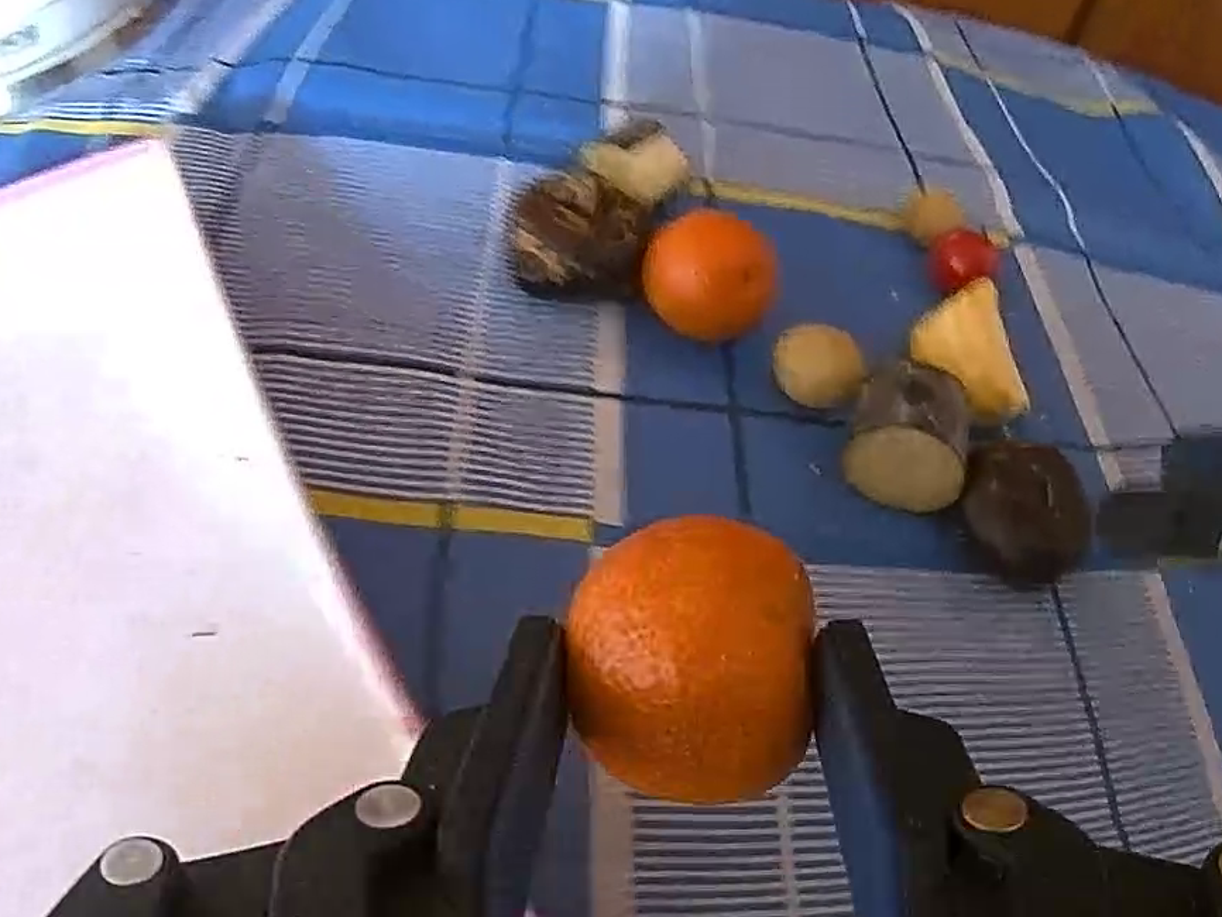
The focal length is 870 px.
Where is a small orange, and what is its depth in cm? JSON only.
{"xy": [689, 624], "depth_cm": 10.4}
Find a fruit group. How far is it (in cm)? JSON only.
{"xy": [963, 254], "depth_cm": 30.8}
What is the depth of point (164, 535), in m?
0.18
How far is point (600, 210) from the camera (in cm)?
26.5
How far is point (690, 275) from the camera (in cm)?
25.0
